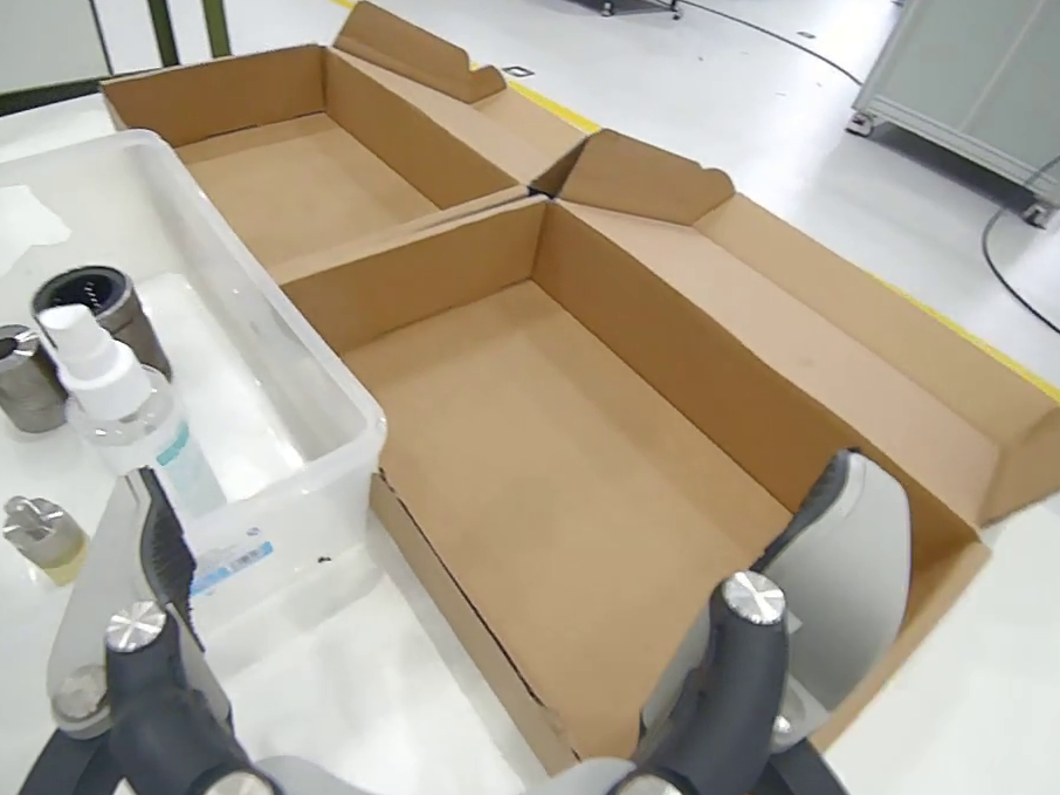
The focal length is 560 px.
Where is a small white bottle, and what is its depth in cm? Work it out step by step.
Location: (122, 405)
Edges: (92, 445), (164, 380)
Span in pixels = sqrt((164 - 92)**2 + (445 - 380)**2) = 97 px
Actual span ~ 3.8 cm
Distance = focal length * actual span / span in pixels = 560 * 3.8 / 97 = 21.9 cm
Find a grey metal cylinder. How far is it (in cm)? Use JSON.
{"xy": [7, 358], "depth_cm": 29.5}
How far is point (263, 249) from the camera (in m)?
0.444
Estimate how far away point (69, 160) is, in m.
0.336
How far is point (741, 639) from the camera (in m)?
0.077
